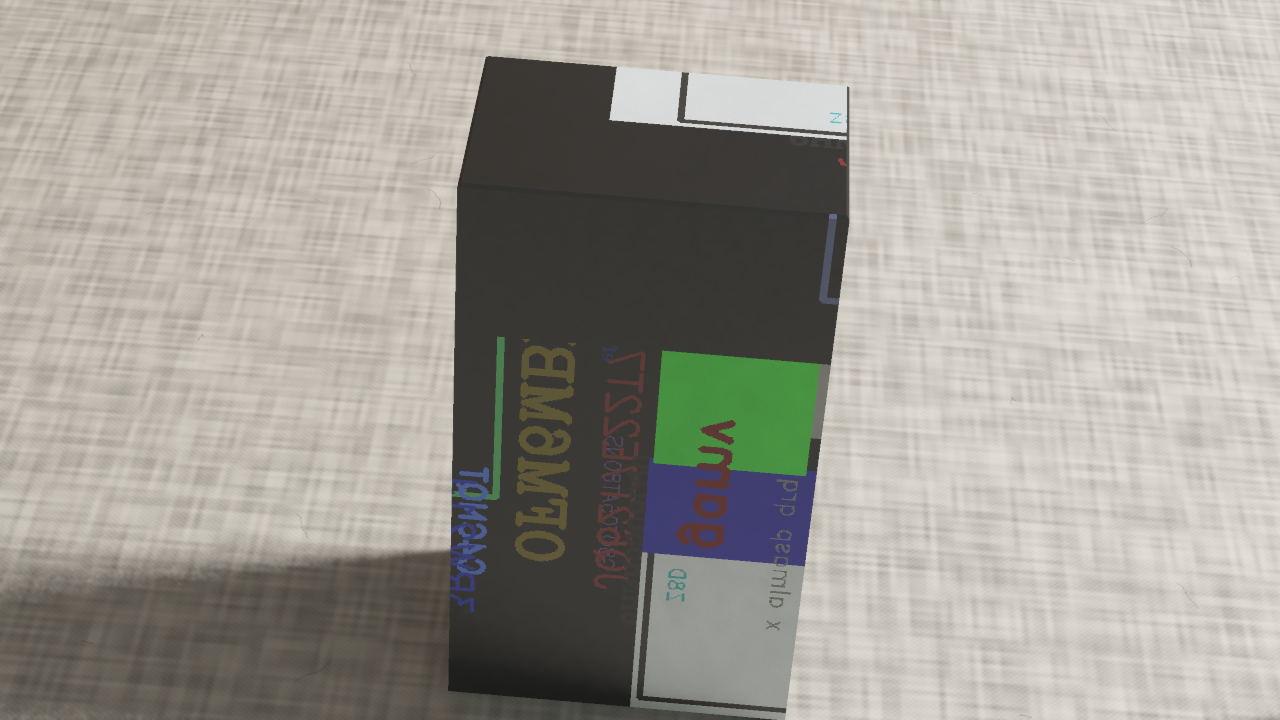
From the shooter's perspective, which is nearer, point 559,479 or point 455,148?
point 559,479

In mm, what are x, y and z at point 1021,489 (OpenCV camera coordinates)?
(115, 39, 778)

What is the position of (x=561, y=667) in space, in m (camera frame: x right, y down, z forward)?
(-0.021, 0.082, 0.688)

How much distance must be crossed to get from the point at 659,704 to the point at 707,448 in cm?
9.0

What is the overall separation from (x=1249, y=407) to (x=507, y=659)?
270 mm

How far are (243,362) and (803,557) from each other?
0.226 m

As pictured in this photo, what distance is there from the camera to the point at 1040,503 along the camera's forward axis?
774 millimetres

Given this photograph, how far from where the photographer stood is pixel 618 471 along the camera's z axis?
64.6 centimetres

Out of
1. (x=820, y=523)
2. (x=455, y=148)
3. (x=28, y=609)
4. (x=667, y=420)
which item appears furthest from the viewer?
(x=455, y=148)

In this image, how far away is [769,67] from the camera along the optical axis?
3.169 feet

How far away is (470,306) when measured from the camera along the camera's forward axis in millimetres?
618

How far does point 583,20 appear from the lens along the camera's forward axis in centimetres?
98.5

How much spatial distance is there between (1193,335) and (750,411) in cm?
26.5

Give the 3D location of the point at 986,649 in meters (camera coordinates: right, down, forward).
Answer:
(0.097, 0.081, 0.722)

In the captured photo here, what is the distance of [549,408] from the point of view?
0.635m

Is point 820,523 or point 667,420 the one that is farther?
point 820,523

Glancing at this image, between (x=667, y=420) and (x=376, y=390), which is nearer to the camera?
(x=667, y=420)

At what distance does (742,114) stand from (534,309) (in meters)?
0.070

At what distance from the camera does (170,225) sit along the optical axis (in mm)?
862

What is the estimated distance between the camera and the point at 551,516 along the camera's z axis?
0.656 metres

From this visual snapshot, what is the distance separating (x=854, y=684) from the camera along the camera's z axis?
708 millimetres

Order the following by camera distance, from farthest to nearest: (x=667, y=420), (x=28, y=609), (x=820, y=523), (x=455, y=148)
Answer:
1. (x=455, y=148)
2. (x=820, y=523)
3. (x=28, y=609)
4. (x=667, y=420)

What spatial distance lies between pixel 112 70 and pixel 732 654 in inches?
15.02
